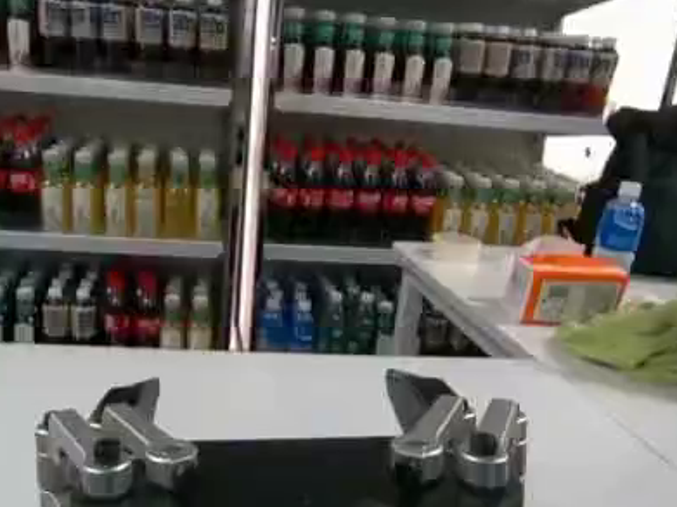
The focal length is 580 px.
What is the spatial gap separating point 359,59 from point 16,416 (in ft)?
3.713

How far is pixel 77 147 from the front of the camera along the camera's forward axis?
1.355m

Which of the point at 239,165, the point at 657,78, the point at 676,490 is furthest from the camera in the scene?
the point at 657,78

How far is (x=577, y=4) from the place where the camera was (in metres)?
1.650

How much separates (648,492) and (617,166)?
3.078 feet

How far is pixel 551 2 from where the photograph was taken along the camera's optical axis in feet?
5.468

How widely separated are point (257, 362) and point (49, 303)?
0.896 meters

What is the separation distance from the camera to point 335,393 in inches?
23.67

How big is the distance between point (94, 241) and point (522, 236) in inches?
42.37

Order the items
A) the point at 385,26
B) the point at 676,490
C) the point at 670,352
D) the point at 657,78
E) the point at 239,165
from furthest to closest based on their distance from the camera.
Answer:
the point at 657,78 > the point at 385,26 > the point at 239,165 > the point at 670,352 > the point at 676,490

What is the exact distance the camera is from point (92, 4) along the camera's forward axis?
1.211 metres

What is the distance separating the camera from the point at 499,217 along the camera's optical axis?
1535 millimetres

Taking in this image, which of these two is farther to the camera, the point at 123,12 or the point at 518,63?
the point at 518,63

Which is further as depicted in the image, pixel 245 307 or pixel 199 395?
pixel 245 307

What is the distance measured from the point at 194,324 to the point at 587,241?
929 mm

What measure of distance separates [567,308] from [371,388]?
417 mm

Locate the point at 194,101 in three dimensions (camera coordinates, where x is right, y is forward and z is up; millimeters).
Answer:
(-331, 1290, 349)

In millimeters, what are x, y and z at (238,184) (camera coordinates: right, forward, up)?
(-220, 1230, 149)

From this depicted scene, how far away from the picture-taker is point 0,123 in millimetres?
1297

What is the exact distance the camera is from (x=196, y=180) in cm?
136.2

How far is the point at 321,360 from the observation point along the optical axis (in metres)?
0.672

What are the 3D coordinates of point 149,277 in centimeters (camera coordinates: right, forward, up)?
(-48.7, 142.6, -6.2)
